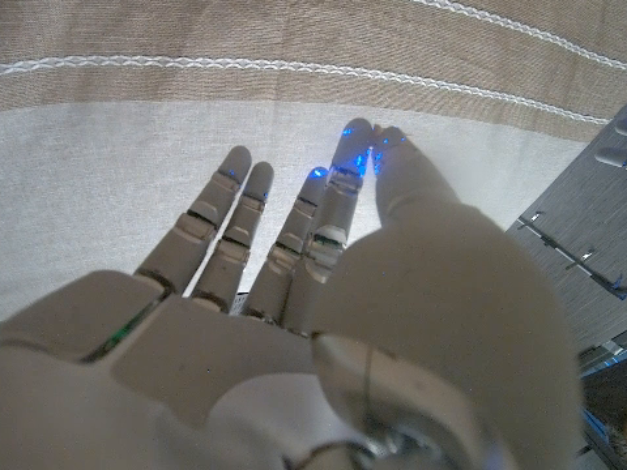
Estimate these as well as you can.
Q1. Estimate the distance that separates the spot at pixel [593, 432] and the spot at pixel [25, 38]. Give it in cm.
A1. 251.1 cm.

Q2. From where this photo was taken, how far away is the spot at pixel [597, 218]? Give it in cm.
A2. 163.9 cm.

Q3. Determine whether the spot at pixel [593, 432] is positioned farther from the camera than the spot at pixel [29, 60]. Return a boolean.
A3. True

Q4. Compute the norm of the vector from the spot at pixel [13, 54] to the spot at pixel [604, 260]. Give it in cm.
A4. 223.8 cm.

